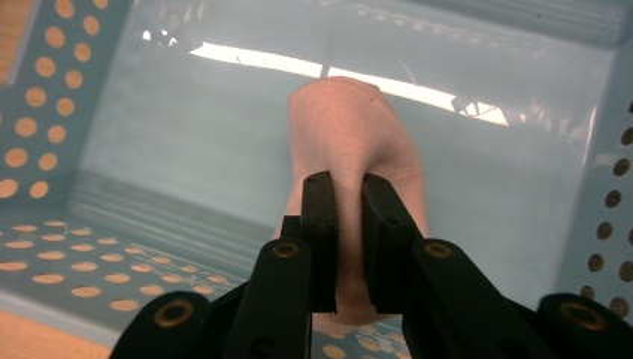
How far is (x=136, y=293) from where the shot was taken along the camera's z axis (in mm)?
123

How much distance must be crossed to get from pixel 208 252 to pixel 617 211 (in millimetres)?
199

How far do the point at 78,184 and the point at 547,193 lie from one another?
0.848 ft

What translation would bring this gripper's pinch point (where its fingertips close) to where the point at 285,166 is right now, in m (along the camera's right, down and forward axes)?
(-0.025, -0.013, 0.067)

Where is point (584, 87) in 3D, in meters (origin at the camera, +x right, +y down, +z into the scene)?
(0.142, -0.048, 0.170)

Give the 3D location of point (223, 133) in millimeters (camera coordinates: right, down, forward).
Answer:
(-52, -25, 183)

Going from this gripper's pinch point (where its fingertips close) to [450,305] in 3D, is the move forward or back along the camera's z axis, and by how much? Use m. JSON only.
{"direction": "back", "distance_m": 0.058}

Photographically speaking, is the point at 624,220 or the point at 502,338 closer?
the point at 502,338

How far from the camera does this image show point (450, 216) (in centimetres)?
17.2

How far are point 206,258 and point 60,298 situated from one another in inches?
3.00

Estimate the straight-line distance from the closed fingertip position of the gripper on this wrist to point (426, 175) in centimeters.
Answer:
8.0

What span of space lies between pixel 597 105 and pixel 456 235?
0.329 ft

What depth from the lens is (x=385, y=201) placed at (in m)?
0.09

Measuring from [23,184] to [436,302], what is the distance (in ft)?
0.64

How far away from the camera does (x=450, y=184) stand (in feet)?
0.57

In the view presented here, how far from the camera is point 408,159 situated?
141 millimetres

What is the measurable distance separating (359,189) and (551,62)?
0.15m

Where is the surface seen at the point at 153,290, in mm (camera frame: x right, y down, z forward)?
(-65, 45, 128)

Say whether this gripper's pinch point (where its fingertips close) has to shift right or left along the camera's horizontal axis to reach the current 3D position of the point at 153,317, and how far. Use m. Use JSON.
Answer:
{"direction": "left", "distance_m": 0.036}

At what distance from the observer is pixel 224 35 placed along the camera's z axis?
186 mm

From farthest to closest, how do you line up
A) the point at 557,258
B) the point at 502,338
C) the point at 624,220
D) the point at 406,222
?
the point at 557,258 > the point at 624,220 > the point at 406,222 > the point at 502,338

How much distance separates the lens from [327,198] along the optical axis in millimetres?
89

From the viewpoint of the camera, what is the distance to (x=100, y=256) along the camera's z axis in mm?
145

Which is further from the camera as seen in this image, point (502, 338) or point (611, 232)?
point (611, 232)

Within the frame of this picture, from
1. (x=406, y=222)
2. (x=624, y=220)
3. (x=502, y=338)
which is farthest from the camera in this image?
(x=624, y=220)

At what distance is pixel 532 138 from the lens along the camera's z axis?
17.0 cm

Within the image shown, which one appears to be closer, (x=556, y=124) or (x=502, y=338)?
(x=502, y=338)
